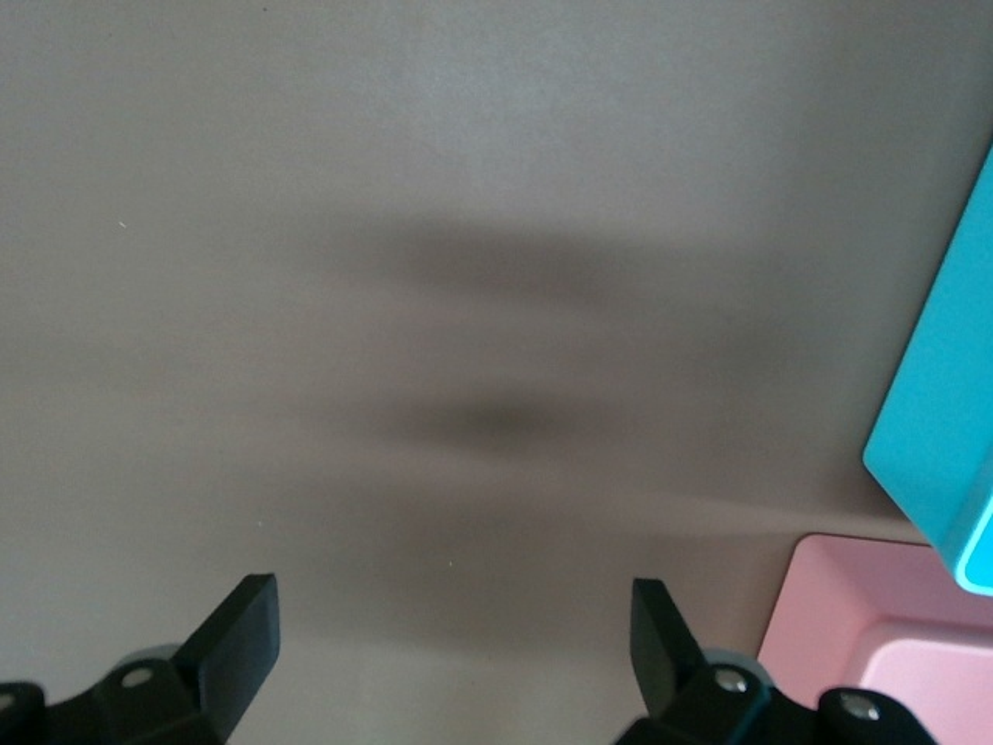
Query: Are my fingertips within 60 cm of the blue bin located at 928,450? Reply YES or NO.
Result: YES
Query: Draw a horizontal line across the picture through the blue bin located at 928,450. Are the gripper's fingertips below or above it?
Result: below
